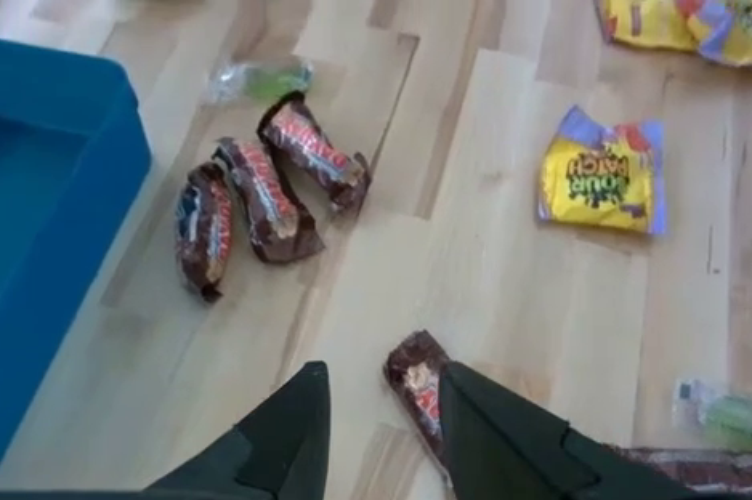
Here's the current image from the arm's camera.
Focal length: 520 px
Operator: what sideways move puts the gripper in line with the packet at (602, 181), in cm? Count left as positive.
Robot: -14.7
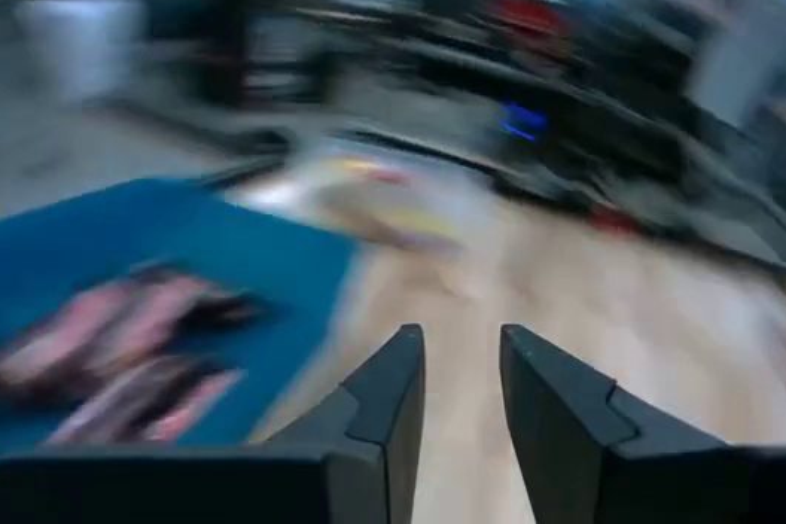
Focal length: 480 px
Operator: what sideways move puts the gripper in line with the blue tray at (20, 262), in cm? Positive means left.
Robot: +26.7
